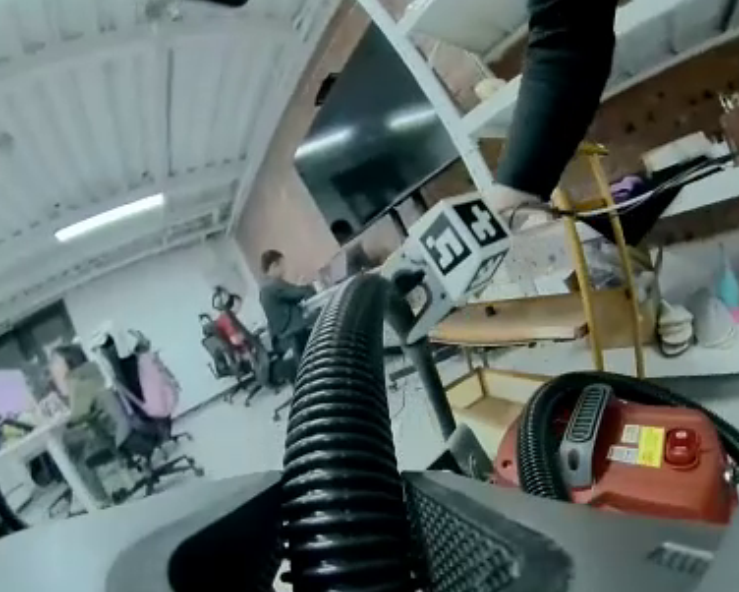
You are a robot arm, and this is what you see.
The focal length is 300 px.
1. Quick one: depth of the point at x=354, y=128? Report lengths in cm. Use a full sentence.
Along the camera's viewing axis, the point at x=354, y=128 is 149.5cm out.
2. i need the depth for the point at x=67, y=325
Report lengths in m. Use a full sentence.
Measured from the camera, the point at x=67, y=325 is 3.344m away.
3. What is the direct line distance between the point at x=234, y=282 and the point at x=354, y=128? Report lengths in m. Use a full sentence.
The distance from the point at x=234, y=282 to the point at x=354, y=128 is 4.241m.
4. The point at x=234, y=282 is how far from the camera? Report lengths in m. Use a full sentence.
The point at x=234, y=282 lies at roughly 4.991m from the camera.
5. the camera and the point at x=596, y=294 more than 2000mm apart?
No.
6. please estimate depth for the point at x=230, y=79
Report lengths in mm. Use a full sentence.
Measured from the camera, the point at x=230, y=79 is 2348mm away.
